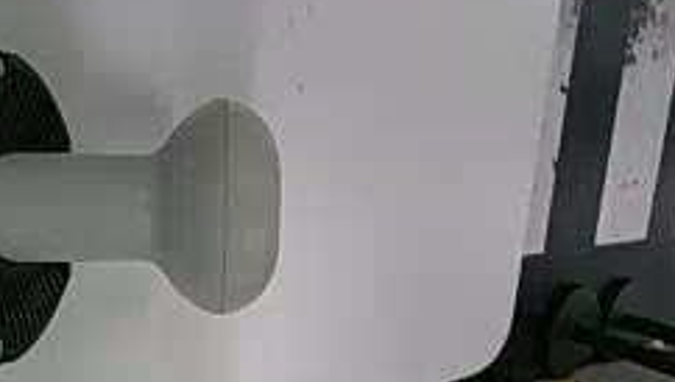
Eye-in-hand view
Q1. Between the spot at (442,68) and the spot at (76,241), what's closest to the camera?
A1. the spot at (76,241)

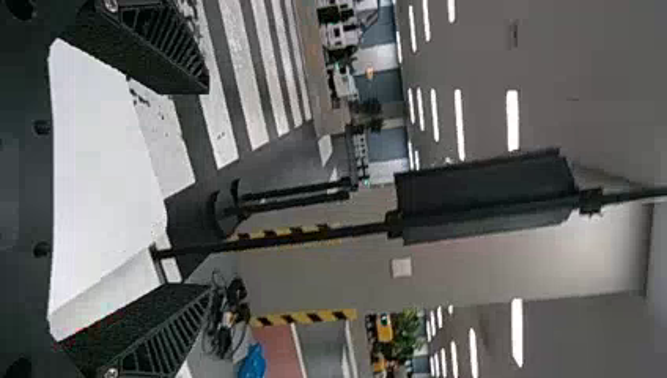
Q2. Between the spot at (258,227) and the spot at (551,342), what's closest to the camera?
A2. the spot at (258,227)

